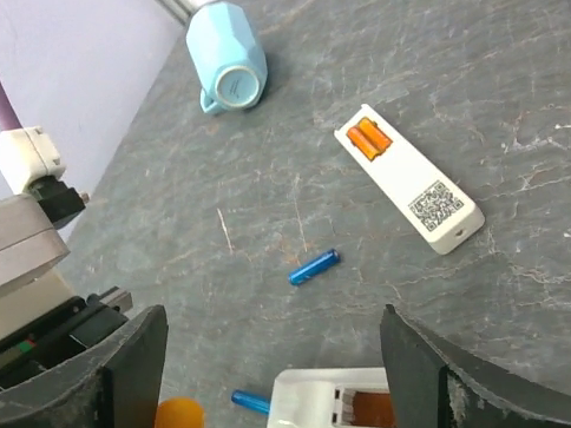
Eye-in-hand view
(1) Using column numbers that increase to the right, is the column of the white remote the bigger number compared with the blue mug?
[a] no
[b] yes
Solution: [b] yes
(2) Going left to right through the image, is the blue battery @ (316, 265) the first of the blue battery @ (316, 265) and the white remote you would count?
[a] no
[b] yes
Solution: [b] yes
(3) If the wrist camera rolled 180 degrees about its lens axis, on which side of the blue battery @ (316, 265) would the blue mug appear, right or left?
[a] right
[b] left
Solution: [a] right
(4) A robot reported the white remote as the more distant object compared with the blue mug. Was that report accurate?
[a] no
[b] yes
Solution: [a] no
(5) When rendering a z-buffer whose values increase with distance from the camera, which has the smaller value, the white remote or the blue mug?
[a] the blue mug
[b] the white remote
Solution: [b] the white remote
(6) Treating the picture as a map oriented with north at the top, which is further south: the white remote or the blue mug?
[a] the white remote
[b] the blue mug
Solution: [a] the white remote
